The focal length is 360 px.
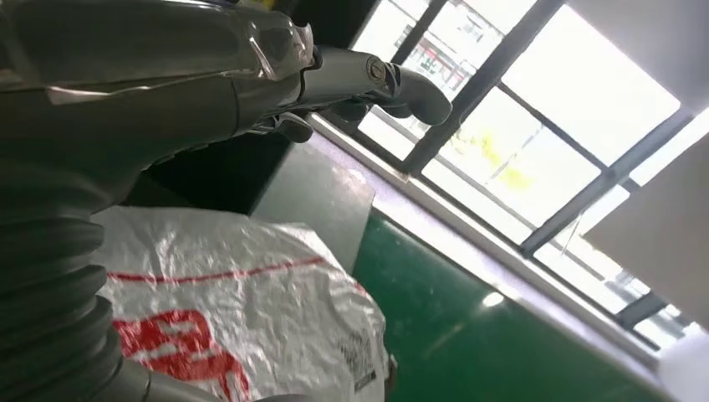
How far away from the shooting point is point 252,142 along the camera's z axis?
34.0 centimetres
